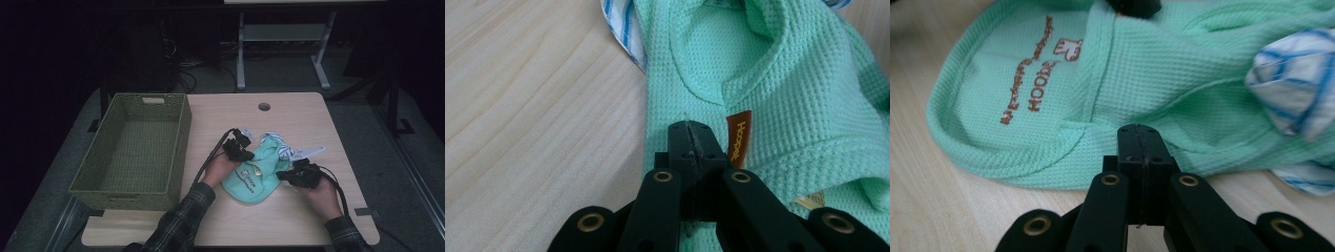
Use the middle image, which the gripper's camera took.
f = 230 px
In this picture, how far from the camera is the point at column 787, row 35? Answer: Roughly 111 mm
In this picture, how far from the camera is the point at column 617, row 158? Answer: Roughly 113 mm
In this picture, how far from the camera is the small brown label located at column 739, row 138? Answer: Roughly 104 mm
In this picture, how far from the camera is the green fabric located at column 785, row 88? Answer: Roughly 109 mm
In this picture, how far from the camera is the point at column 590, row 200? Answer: Roughly 104 mm
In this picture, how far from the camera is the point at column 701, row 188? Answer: Roughly 76 mm
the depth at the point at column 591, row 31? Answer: Roughly 139 mm
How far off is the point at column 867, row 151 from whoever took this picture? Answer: Roughly 89 mm
